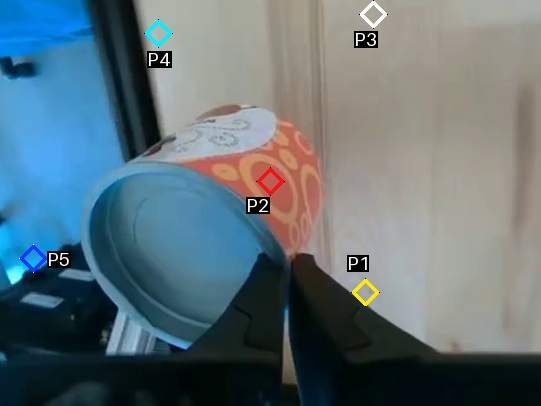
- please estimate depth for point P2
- Depth: 4.0 inches.
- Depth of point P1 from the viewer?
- It's roughly 8.6 inches from the lens.
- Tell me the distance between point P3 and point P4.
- Around 4.3 inches, point to point.
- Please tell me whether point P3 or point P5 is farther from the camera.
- I think point P5.
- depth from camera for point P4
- The depth is 7.8 inches.
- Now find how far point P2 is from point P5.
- Straight line: 63.8 inches.
